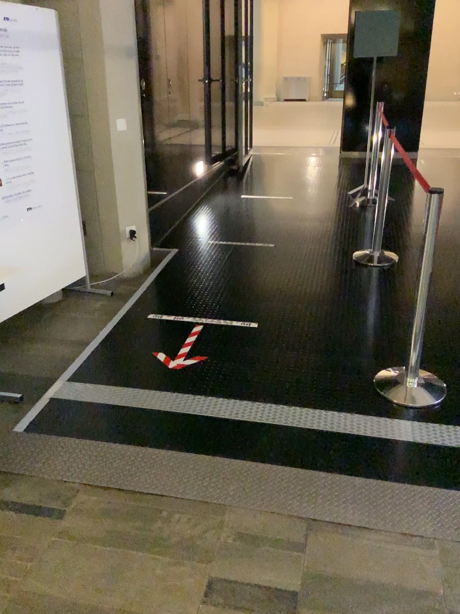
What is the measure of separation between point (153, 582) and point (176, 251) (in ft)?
10.7

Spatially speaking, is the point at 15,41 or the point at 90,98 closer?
the point at 15,41

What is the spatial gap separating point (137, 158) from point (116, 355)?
185 centimetres

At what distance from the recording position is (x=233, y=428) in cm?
256

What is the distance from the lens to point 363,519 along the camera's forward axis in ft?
6.76

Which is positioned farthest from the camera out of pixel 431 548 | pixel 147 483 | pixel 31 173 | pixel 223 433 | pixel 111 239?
pixel 111 239

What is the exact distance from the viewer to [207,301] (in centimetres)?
386

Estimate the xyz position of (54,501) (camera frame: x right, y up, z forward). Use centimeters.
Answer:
(-69, -76, 217)

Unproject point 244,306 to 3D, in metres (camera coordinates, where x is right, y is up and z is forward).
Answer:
(0.10, 0.00, 3.77)

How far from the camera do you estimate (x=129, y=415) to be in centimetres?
267

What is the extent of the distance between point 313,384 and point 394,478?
2.33 feet

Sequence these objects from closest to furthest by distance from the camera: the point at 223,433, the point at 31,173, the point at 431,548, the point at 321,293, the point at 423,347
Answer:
the point at 431,548, the point at 223,433, the point at 423,347, the point at 31,173, the point at 321,293

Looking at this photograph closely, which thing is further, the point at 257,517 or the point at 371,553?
the point at 257,517

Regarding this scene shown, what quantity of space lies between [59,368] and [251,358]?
109 cm

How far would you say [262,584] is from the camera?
1.81 metres

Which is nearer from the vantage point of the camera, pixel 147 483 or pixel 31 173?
pixel 147 483

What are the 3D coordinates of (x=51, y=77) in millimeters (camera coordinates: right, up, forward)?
(-1160, 1491, 3583)

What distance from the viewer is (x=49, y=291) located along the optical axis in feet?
12.7

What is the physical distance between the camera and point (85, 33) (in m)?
3.87

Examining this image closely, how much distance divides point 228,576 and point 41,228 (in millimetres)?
2618

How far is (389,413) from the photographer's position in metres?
2.63

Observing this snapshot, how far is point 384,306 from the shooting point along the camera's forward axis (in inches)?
143

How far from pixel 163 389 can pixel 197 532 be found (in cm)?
94
